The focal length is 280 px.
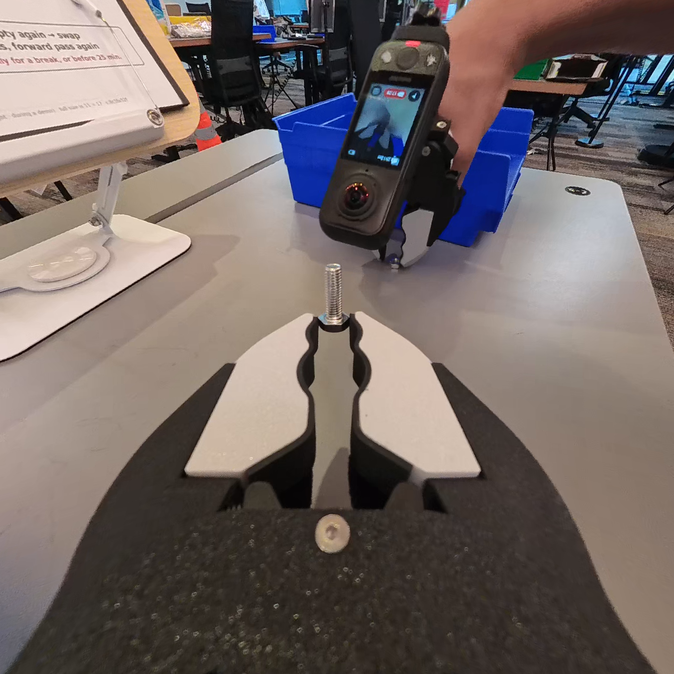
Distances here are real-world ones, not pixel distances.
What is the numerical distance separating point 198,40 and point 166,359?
2794 mm

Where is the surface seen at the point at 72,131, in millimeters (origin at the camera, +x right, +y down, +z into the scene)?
(-186, -145, 199)

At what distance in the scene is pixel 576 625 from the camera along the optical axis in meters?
0.040

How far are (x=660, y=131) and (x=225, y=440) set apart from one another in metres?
5.330

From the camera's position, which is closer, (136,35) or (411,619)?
(411,619)

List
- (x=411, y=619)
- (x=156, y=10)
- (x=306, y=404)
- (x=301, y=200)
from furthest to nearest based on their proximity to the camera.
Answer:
1. (x=156, y=10)
2. (x=301, y=200)
3. (x=306, y=404)
4. (x=411, y=619)

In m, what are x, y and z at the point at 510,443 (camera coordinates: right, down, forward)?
(0.042, 0.026, 0.068)

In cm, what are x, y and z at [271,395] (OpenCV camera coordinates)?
(-1.9, 1.7, 8.2)

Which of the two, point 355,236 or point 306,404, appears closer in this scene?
point 306,404

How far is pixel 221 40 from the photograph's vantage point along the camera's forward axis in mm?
2101

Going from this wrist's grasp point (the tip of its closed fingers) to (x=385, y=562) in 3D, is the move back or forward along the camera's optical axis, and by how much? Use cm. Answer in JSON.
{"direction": "back", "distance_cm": 9.8}

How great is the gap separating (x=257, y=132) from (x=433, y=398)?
0.820 metres

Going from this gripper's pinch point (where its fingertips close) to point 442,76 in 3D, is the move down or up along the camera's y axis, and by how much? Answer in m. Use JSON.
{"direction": "up", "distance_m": 0.132}

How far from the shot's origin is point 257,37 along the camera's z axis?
2.458m

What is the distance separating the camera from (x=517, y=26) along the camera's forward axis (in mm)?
180

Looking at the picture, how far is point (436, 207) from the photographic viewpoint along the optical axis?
0.740 feet

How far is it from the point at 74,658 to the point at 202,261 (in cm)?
34.1

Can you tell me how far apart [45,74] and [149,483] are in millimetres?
308

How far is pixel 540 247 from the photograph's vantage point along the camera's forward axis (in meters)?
0.346

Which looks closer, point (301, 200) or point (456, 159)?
point (456, 159)

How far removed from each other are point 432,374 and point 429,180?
6.90 inches

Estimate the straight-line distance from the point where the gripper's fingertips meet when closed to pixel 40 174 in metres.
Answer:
0.239

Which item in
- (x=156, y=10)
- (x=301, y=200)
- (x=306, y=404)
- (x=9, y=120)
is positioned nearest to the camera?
(x=306, y=404)

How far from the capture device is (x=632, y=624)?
132 mm

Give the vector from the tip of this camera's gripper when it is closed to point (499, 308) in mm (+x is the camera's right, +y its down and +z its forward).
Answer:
(159, -18, 131)

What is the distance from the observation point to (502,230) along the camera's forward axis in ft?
1.227

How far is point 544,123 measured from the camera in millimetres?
3010
